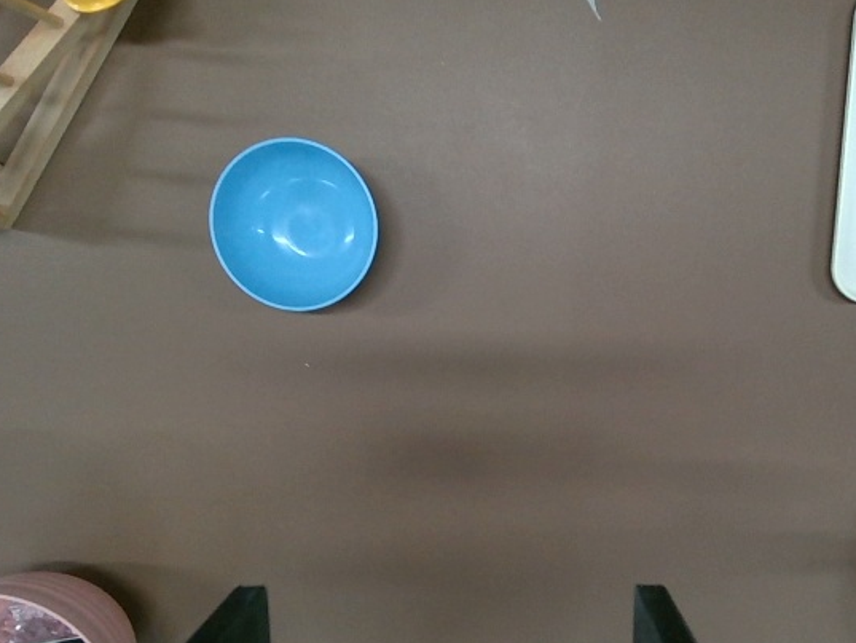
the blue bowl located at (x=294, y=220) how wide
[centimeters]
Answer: Around 14cm across.
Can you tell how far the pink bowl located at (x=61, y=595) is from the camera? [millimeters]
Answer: 556mm, roughly.
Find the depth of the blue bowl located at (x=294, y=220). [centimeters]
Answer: Around 53cm.
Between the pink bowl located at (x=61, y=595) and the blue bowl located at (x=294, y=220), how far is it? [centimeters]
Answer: Around 40cm.
